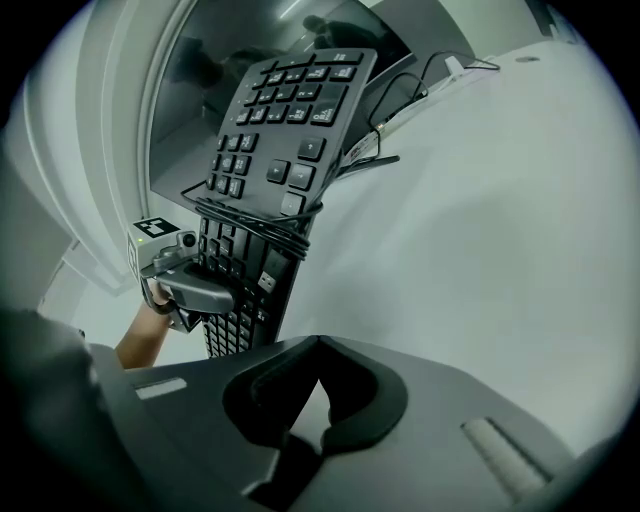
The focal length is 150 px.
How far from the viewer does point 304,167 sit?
10.4 centimetres

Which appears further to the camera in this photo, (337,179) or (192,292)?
(337,179)

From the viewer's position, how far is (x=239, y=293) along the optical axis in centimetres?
14.1

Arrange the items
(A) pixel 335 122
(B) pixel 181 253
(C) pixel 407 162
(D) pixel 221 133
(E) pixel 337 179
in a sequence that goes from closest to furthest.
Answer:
(A) pixel 335 122 < (D) pixel 221 133 < (B) pixel 181 253 < (C) pixel 407 162 < (E) pixel 337 179

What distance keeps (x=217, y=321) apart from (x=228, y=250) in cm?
9.6

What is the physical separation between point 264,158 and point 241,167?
0.024m

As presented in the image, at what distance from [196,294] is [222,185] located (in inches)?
4.48

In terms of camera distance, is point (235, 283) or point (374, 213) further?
point (374, 213)

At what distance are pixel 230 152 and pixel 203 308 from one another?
16.1 centimetres

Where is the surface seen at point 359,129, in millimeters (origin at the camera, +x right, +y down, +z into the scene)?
(104, -343, 323)

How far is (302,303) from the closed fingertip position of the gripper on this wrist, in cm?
14.7

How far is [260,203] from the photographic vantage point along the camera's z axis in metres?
0.116

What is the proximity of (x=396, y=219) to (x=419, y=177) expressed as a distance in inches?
2.82

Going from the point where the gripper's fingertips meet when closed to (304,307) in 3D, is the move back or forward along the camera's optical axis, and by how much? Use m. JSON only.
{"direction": "forward", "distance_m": 0.134}

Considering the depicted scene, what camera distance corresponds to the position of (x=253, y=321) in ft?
0.465

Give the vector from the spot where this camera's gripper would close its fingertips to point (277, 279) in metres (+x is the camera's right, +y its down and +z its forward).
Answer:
(-0.028, -0.036, 0.013)

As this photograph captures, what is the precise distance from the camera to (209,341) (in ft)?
0.583

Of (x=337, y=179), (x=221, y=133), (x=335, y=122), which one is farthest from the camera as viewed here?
(x=337, y=179)

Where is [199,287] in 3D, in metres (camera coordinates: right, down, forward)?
(-0.124, 0.030, 0.130)

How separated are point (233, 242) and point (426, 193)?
222 mm

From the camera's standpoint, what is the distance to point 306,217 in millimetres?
110

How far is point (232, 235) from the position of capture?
13.1 cm

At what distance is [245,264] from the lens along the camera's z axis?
0.435 ft

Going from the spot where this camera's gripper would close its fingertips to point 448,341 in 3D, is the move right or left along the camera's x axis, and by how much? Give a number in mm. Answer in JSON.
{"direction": "right", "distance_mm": 103}

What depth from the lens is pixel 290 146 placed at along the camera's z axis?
0.339 feet

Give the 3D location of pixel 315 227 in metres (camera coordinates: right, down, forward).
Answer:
(-0.011, -0.072, 0.344)
